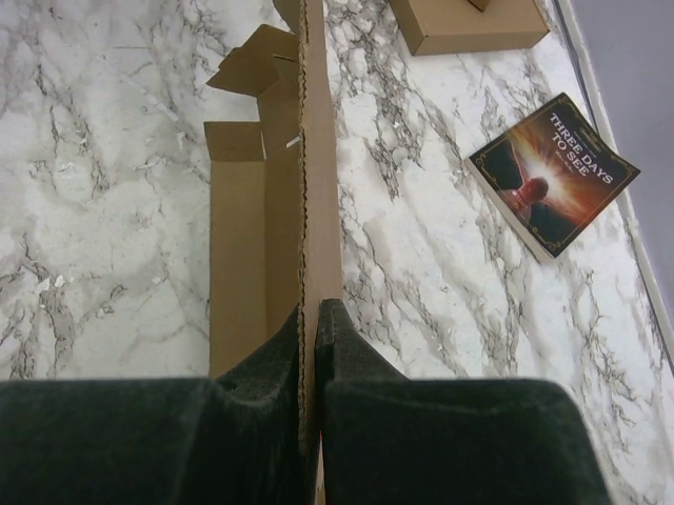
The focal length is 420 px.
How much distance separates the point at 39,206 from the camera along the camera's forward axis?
1.045 feet

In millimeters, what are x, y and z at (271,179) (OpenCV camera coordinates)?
(-57, -63, 350)

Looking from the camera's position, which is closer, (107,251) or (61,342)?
(61,342)

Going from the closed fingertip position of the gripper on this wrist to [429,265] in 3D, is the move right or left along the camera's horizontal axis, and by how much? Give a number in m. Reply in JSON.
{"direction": "right", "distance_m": 0.097}

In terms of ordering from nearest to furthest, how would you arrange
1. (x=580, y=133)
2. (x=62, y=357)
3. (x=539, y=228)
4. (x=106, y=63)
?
(x=62, y=357)
(x=106, y=63)
(x=539, y=228)
(x=580, y=133)

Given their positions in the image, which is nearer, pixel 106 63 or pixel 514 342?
pixel 106 63

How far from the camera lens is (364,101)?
1.463 feet

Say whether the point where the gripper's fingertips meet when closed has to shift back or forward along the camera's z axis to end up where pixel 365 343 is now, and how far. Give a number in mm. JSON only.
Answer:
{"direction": "back", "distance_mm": 50}

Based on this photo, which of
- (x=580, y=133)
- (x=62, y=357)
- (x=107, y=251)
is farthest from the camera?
(x=580, y=133)

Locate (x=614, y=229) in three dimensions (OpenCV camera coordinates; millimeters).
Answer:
(347, -31, 517)

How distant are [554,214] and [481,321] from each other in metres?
0.161

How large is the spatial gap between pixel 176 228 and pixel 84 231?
0.224ft

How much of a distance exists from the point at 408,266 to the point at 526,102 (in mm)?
296

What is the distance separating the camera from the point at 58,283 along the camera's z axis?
309 mm

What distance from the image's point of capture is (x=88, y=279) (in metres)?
0.316

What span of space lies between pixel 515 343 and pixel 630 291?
0.633 ft

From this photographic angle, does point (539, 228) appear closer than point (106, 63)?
No

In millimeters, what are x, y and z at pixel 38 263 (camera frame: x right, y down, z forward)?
(-226, 7, 308)

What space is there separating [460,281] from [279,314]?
7.69 inches

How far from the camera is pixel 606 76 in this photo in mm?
582

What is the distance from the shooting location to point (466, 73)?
508 mm

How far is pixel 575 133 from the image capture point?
1.731 ft

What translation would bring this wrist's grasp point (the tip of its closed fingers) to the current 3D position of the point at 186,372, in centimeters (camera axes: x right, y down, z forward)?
(-11.1, 7.4, 17.1)

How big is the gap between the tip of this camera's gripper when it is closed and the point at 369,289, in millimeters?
241

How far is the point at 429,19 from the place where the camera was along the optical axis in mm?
466

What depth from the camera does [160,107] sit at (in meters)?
0.371

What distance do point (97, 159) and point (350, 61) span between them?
276 mm
